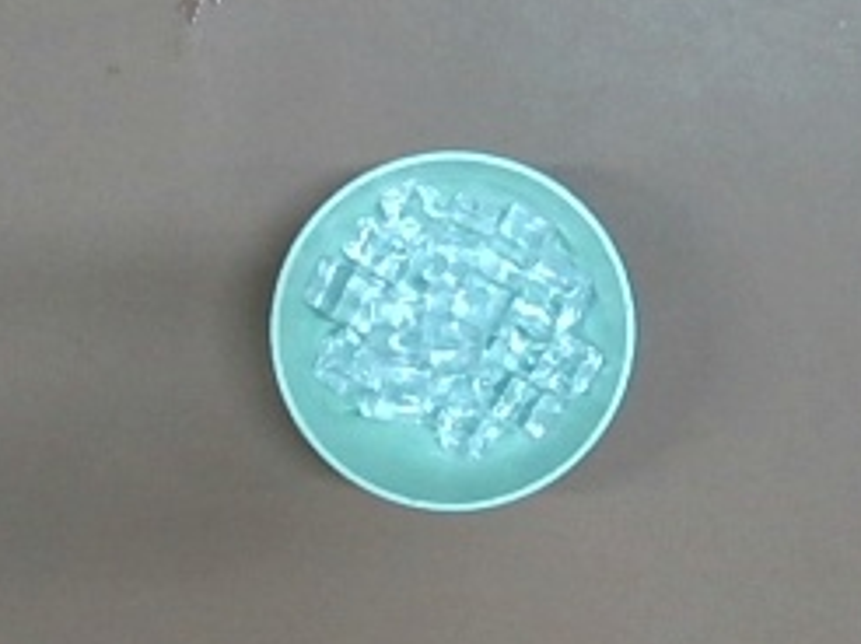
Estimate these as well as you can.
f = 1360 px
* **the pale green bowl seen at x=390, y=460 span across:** 13.5 cm
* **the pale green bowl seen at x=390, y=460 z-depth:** 52.6 cm
